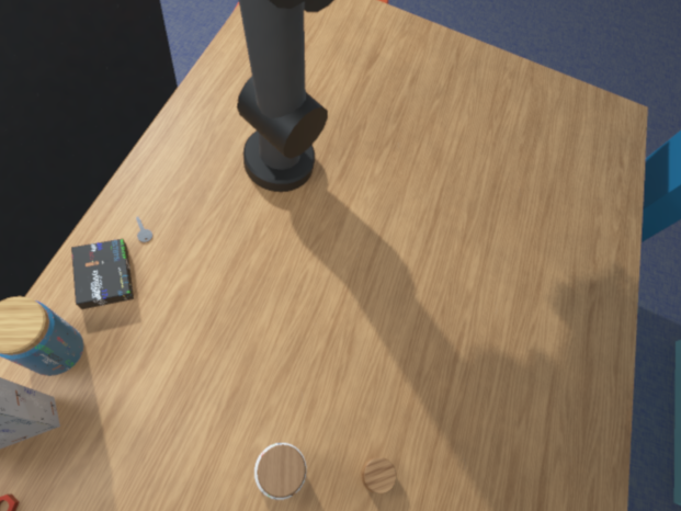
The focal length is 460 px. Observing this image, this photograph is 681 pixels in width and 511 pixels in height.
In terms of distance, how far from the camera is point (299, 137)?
716 millimetres

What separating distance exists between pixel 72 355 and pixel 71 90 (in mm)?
782

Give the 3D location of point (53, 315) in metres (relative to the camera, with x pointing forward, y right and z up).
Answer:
(0.569, -0.356, -0.074)

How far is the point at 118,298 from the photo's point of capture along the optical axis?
0.688m

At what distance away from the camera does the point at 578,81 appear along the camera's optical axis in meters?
1.091

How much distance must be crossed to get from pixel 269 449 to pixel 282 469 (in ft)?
0.094

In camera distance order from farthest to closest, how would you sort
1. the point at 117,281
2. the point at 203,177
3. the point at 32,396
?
the point at 203,177 → the point at 117,281 → the point at 32,396

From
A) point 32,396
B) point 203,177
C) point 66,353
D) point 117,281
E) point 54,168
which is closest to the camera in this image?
point 32,396

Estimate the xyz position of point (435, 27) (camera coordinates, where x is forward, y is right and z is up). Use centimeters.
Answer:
(108.8, 22.4, 53.6)

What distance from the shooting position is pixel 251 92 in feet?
2.275

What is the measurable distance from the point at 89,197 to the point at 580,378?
1.344m

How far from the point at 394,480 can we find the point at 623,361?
18.33 inches

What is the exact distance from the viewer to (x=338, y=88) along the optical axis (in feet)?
3.140

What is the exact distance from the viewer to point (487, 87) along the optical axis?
103.2 centimetres

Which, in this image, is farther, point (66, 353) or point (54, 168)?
point (54, 168)

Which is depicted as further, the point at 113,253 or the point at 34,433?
the point at 113,253

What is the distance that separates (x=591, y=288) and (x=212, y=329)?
2.227 feet

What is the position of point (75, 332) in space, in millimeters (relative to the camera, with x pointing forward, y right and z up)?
(636, -368, -107)

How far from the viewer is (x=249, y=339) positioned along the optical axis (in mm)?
709

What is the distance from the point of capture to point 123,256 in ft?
2.307

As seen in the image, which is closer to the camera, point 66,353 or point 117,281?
point 66,353

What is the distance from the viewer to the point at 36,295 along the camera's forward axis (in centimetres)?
68.4

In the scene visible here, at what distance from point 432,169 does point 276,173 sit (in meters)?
0.312
